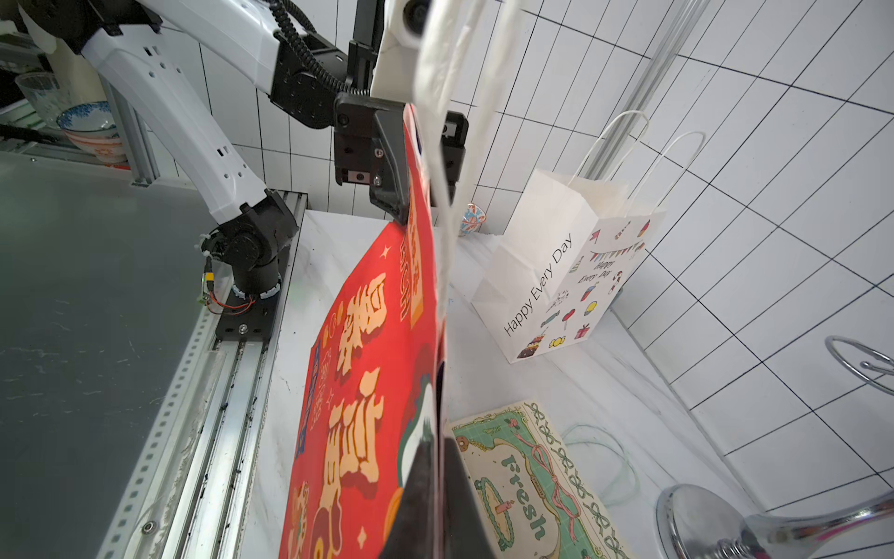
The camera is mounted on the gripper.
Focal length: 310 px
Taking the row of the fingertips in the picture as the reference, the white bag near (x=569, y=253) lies above it.
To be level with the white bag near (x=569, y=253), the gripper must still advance 332 millimetres.
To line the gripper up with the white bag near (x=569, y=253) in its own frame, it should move 180 millimetres to the right and 71 millimetres down.
